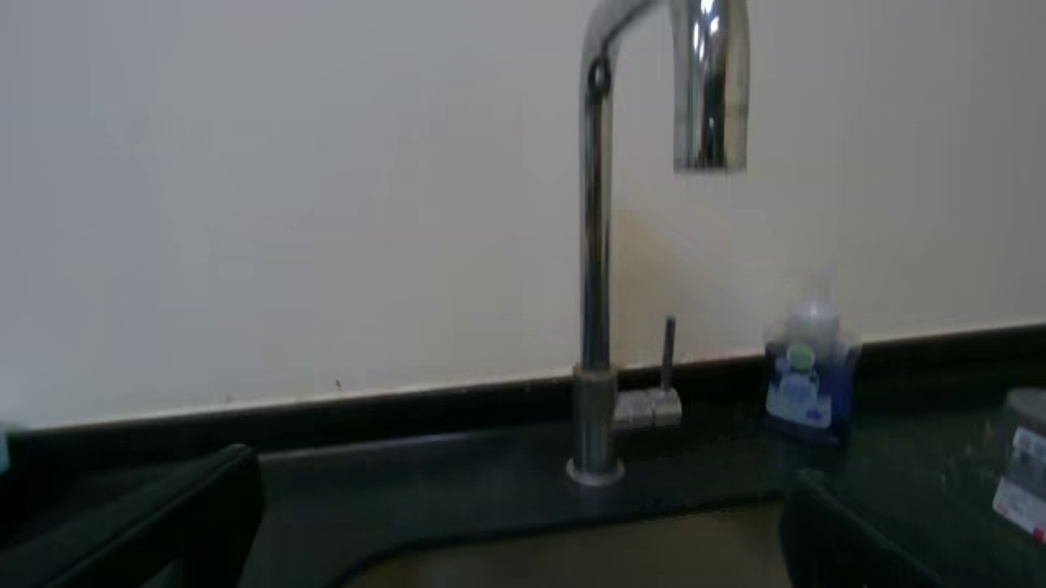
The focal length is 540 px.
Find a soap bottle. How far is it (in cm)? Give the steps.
Position in the image: (811, 351)
Endpoints: (812, 288), (812, 441)
Apparent size = 441 - 288 = 153 px
Actual size ≈ 13.8 cm
Depth = focal length × actual size / apparent size = 540 × 13.8 / 153 = 48.7 cm
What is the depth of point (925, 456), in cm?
45.1
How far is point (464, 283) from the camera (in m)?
0.496
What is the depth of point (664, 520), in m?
0.401
